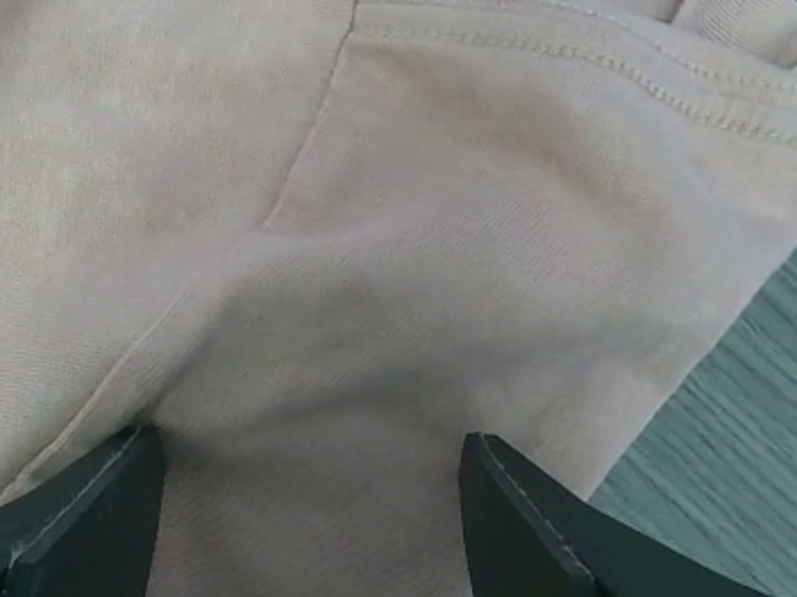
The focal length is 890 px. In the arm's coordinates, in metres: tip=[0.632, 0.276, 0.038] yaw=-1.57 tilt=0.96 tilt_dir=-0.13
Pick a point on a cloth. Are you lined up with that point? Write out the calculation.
Cloth: pixel (319, 139)
Where the gripper would land if lowered straight down: (302, 455)
Gap right in the image ≈ 0.001 m
Gap up in the image ≈ 0.053 m
Image right, in the arm's axes = (cos(yaw), sin(yaw)) = (cos(-1.57), sin(-1.57)) = (0.001, -1.000)
Image up, in the arm's axes = (-sin(yaw), cos(yaw)) = (1.000, 0.001)
Move = gap right · image right + gap up · image up = 0.001 · (0.001, -1.000) + 0.053 · (1.000, 0.001) = (0.053, -0.001) m
Goal = tip + move = (0.632, 0.276) + (0.053, -0.001) = (0.685, 0.275) m
Length of the move = √(0.053² + (-0.001)²) = 0.053 m
Lined up (within 0.02 m)? 0.053 ≥ 0.02, so no
